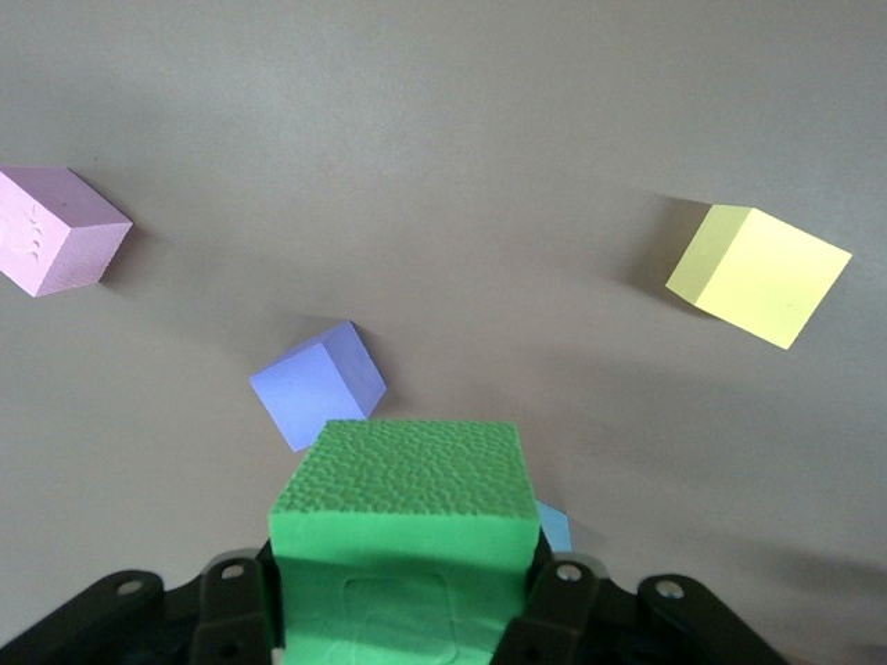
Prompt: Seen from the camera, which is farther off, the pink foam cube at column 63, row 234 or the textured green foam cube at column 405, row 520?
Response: the pink foam cube

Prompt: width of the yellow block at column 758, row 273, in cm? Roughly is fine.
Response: roughly 8cm

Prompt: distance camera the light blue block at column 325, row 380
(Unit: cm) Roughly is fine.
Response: roughly 35cm

